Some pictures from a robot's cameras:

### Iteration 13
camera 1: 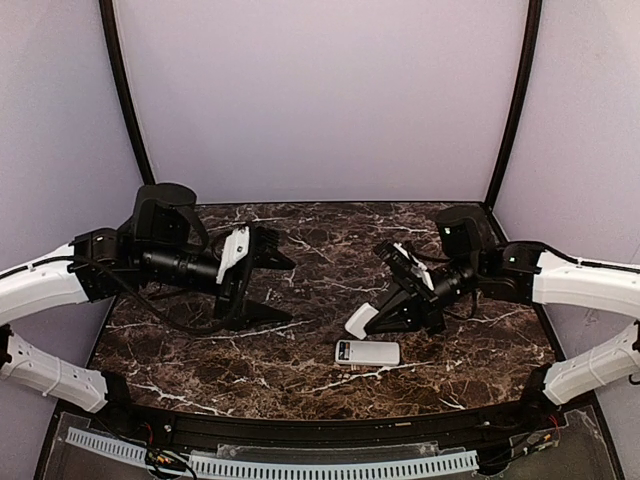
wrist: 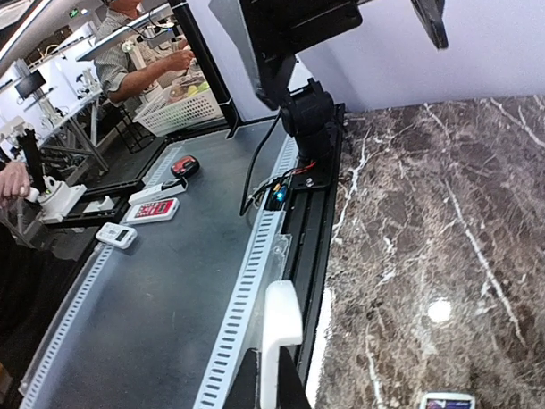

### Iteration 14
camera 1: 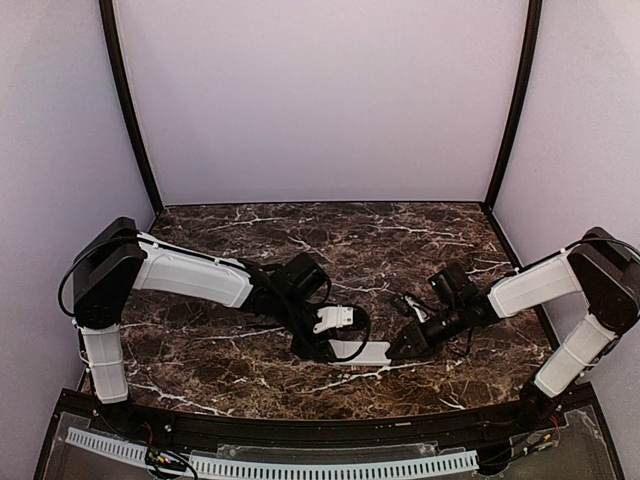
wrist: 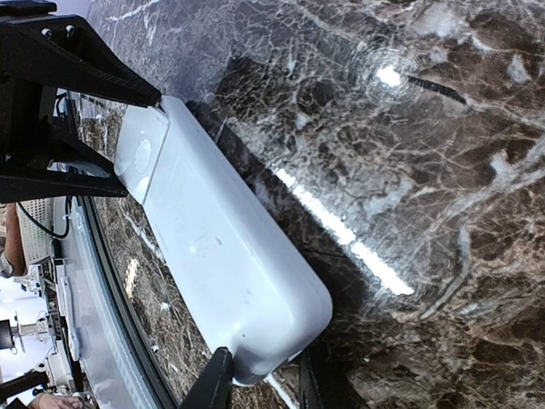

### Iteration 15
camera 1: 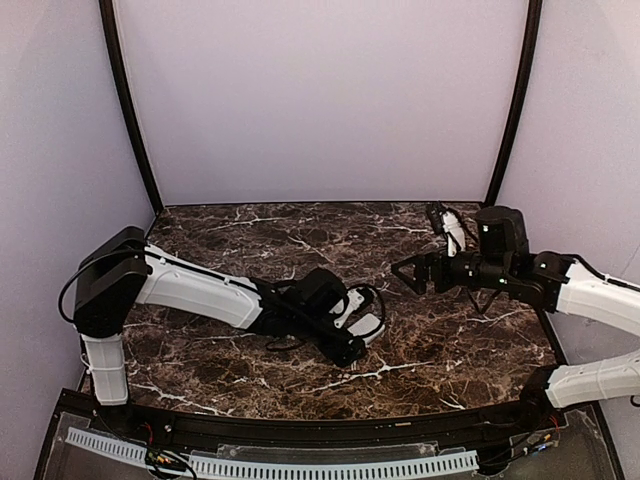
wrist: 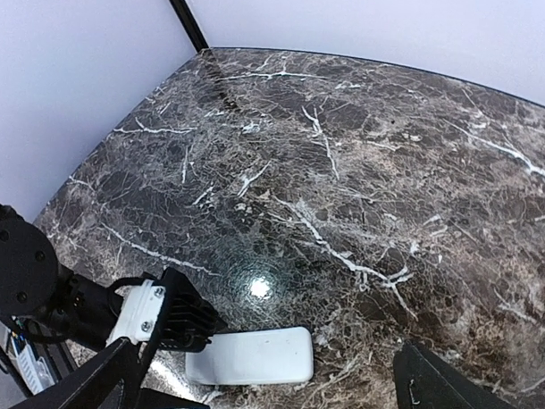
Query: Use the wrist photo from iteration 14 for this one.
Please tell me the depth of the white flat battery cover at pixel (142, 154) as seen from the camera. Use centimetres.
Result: 13.6 cm
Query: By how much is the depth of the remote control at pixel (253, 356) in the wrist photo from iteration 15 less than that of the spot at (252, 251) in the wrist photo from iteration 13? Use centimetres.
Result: 19.1 cm
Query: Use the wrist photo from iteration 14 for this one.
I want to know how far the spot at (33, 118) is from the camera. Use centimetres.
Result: 13.8 cm
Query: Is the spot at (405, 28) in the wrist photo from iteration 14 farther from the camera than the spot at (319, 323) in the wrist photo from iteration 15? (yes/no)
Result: no
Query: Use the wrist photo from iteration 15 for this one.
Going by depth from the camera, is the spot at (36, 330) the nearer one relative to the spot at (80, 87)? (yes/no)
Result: yes
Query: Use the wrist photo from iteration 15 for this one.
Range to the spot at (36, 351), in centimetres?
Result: 36.4 cm
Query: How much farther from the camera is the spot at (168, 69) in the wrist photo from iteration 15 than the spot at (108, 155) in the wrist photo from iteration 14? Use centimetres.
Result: 52.6 cm
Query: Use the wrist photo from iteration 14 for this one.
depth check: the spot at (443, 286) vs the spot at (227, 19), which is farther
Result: the spot at (227, 19)
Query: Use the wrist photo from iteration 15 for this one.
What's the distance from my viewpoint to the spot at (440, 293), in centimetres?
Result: 26.5 cm
